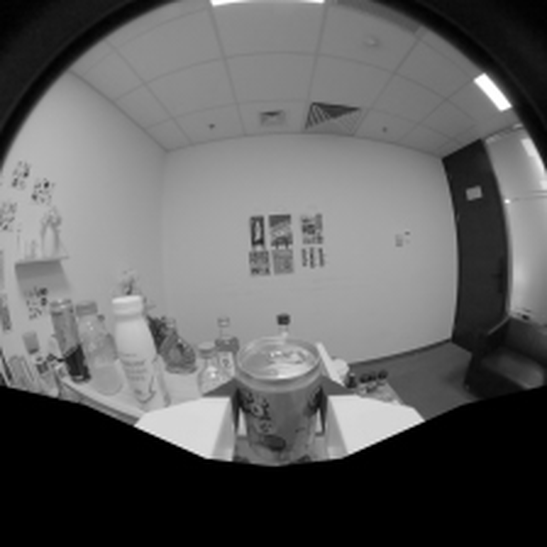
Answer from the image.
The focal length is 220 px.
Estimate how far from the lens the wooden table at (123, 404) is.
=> approx. 0.6 ft
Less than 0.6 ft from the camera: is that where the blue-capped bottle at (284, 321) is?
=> nope
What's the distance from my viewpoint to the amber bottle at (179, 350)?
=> approx. 1.0 ft
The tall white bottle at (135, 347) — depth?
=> approx. 0.6 ft
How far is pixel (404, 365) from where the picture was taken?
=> approx. 6.2 ft
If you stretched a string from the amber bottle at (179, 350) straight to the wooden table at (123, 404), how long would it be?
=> approx. 0.5 ft
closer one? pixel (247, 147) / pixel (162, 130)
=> pixel (162, 130)
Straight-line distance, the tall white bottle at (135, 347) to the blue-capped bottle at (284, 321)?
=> approx. 0.7 ft
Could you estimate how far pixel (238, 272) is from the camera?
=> approx. 6.6 ft
